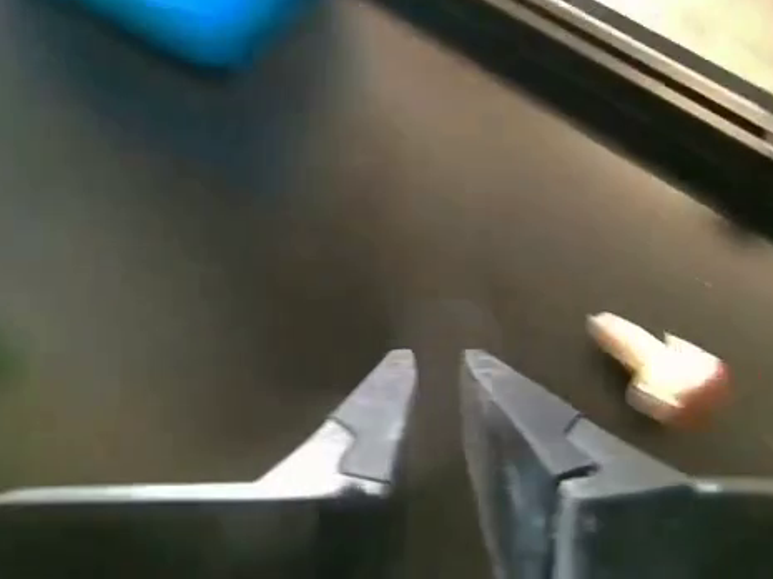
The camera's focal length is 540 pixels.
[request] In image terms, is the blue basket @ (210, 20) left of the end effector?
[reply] yes
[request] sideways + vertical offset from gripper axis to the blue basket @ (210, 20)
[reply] It's 7.9 cm to the left and 7.6 cm up in the gripper's frame.
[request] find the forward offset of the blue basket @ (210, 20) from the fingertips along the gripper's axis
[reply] Something like 12.3 cm.
